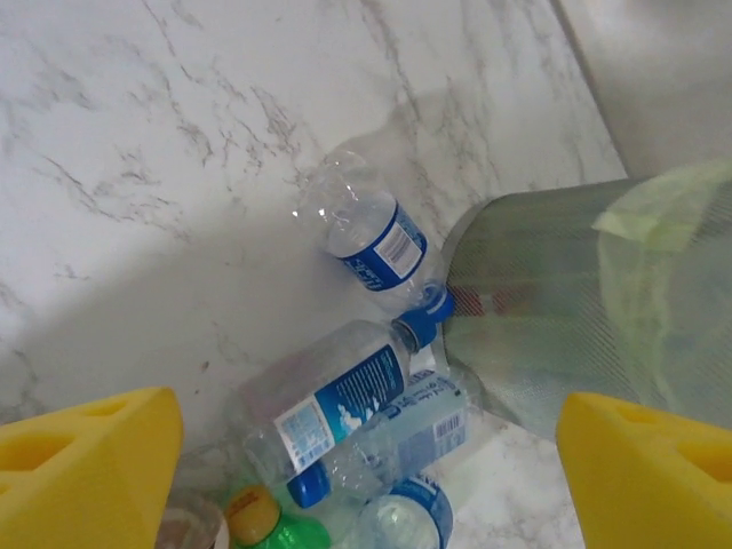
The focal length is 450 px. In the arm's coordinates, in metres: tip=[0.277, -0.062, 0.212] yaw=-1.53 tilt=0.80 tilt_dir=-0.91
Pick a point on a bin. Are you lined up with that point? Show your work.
Bin: pixel (549, 309)
Going straight down, the gripper lands at: (141, 299)
Error right in the picture: about 0.225 m
Error up in the picture: about -0.012 m
Picture right, in the arm's axes = (cos(yaw), sin(yaw)) = (cos(-1.53), sin(-1.53)) = (0.041, -0.999)
Picture up, in the arm's axes = (-sin(yaw), cos(yaw)) = (0.999, 0.041)
Move = error right * picture right + error up * picture up = 0.225 * (0.041, -0.999) + (-0.012) * (0.999, 0.041) = (-0.003, -0.225) m
Target = tip + move = (0.277, -0.062) + (-0.003, -0.225) = (0.274, -0.287) m
Length of the move = sqrt((-0.003)^2 + (-0.225)^2) = 0.225 m
Lined up (within 0.02 m)? 0.225 >= 0.02, so no
